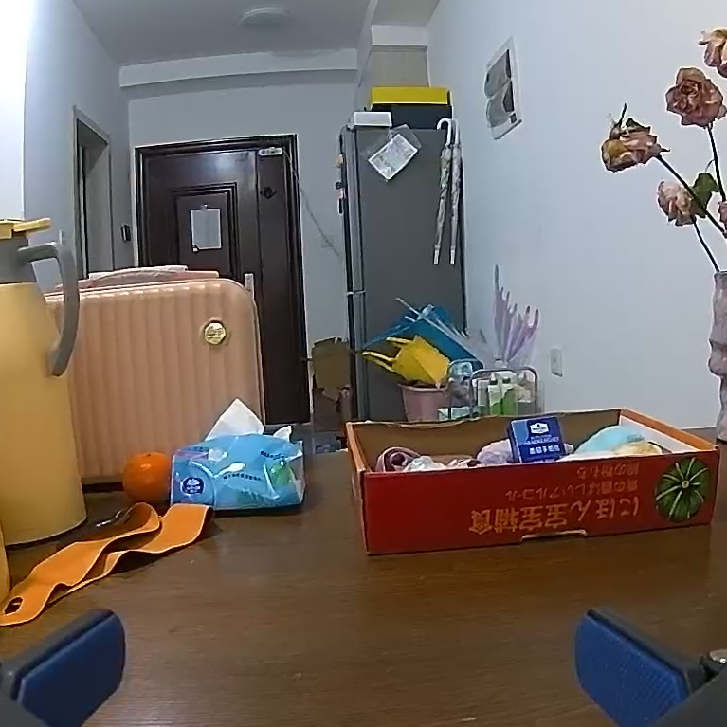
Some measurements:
[request] If a scanner swept across the photo starting from its right edge, which would it reach first, the small blue packet at (x=534, y=440) or the yellow thermos?
[reply] The small blue packet
[request] Which arrow key, right or left, moves a cursor on this image from the blue tissue pack toward the small blue packet at (x=534, y=440)?
[reply] Right
[request] Pulling a blind down over this picture from the top, which disappears first: the yellow thermos or the orange cloth strip?
[reply] The yellow thermos
[request] After a vertical flip (top swapped with bottom), which half of the image would the yellow thermos be in, right or left?
[reply] Left
[request] Which side of the orange cloth strip, left or right as the camera sees it, would you poke so that it slides closer to the blue tissue pack?
[reply] Left
